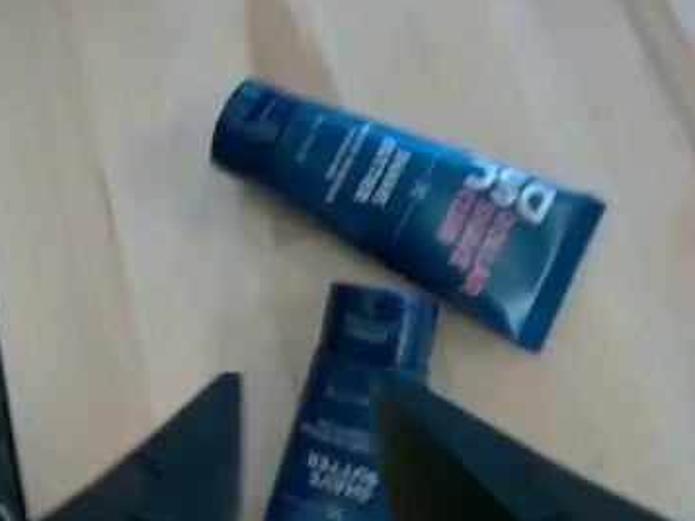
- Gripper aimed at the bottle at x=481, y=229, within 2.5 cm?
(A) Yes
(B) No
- (B)
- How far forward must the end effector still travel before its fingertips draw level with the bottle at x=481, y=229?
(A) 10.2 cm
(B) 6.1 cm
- (B)
